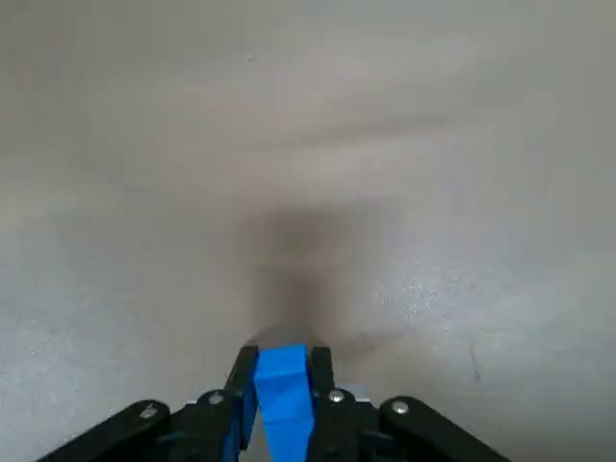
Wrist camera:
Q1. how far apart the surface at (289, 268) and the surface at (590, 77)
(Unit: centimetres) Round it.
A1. ~14cm

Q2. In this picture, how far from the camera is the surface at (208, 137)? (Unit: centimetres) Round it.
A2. That's 14cm.

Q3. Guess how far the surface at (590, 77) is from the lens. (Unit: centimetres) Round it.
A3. The camera is 14cm from the surface at (590, 77).

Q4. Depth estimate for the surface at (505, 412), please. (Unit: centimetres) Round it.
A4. Close to 16cm.

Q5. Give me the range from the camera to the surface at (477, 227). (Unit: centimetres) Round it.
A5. 15cm.

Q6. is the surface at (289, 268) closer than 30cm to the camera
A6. yep

